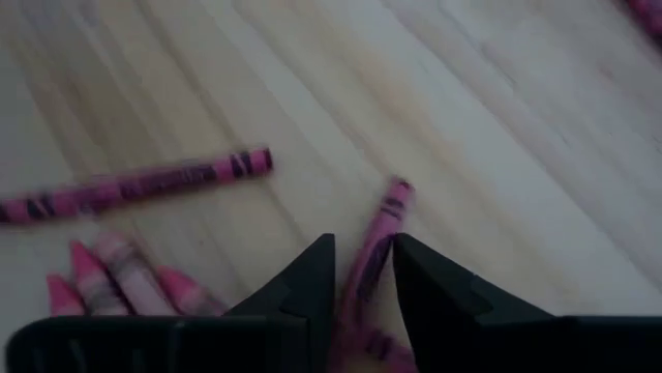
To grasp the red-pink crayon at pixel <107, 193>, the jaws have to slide left.
